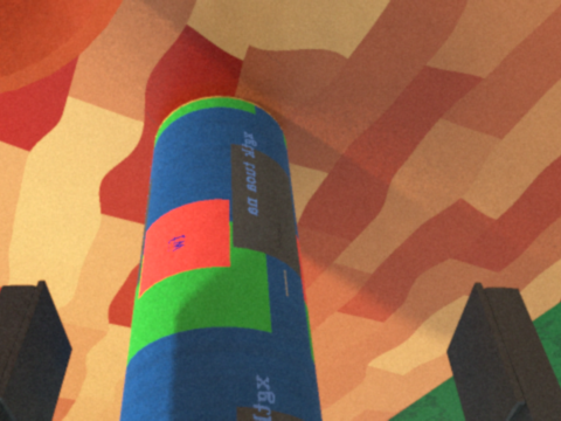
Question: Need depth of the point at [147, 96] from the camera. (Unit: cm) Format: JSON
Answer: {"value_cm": 20.8}

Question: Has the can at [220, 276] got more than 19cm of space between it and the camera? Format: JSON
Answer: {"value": false}

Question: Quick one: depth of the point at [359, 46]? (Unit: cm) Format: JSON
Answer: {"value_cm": 20.1}

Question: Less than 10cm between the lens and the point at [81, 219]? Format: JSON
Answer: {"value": false}

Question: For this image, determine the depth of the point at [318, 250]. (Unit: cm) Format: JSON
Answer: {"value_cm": 28.1}

